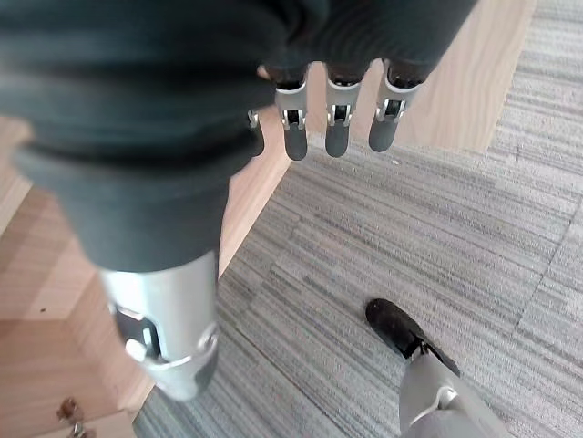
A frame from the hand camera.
Of the point at x=521, y=119 and the point at x=160, y=342, the one in front from the camera's view is the point at x=160, y=342.
The camera's distance to the point at x=460, y=18 comes out to 3 inches.
The point at x=359, y=279 has a depth from the camera of 24 inches.
